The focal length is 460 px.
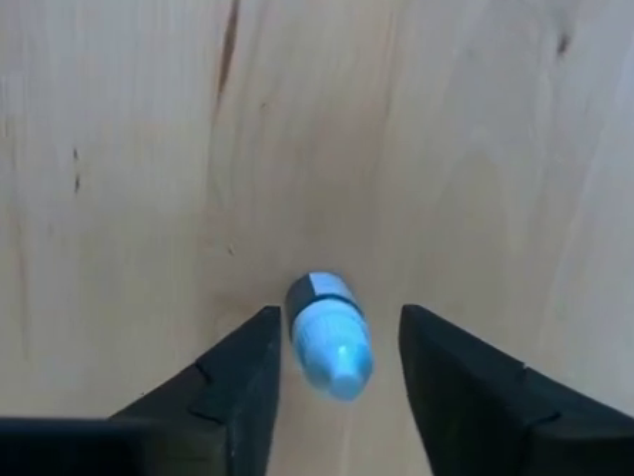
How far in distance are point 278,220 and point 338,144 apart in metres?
0.025

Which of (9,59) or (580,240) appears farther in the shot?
(580,240)

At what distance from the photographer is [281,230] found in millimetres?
121

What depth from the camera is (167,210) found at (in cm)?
11.7

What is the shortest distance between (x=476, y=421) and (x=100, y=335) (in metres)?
0.096

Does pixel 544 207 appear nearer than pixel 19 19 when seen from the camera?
No

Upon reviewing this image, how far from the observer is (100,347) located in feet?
0.395

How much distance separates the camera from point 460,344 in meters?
0.084

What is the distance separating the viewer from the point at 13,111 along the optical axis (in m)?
0.108

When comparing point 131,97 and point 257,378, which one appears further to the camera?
point 131,97

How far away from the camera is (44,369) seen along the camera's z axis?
0.118m

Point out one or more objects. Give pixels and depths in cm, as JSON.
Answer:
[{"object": "bottle", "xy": [326, 339], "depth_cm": 9.6}]

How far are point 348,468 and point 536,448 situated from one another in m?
0.097

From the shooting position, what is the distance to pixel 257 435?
7.8cm

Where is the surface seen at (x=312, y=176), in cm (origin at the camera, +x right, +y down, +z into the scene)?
(-0.1, -1.6, 12.1)

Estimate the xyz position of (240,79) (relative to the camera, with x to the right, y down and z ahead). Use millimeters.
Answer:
(-19, -40, 115)

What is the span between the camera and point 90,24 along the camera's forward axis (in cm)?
10.8

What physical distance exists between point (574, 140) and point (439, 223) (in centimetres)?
4.3
